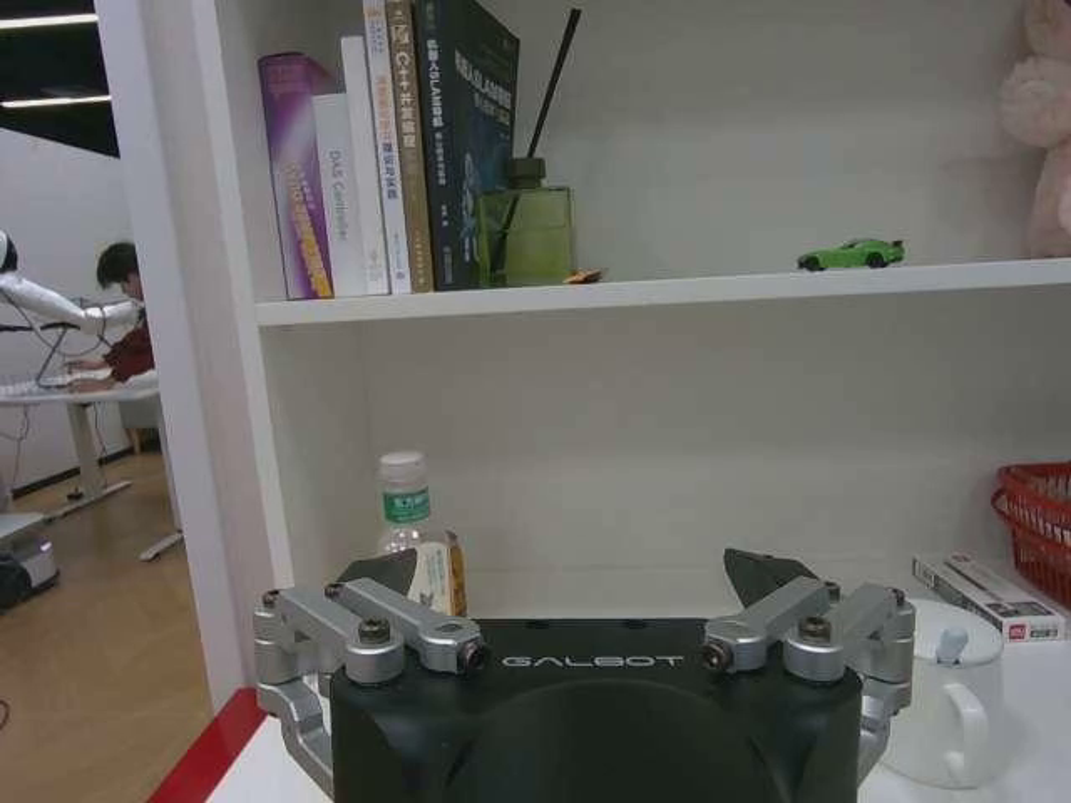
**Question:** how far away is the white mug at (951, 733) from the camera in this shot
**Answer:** 0.430 metres.

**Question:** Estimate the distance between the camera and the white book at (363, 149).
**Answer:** 0.552 metres.

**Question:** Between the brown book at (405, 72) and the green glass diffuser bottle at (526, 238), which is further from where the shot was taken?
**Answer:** The green glass diffuser bottle.

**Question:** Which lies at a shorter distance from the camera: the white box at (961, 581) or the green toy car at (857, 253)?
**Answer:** The green toy car.

